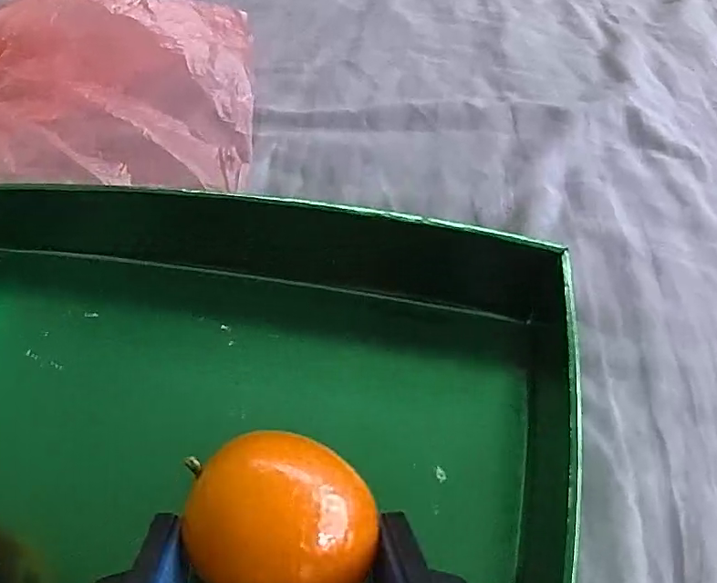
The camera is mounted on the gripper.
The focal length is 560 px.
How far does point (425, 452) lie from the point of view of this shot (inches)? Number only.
5.7

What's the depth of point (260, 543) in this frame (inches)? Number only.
3.6

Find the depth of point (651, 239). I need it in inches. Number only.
7.8

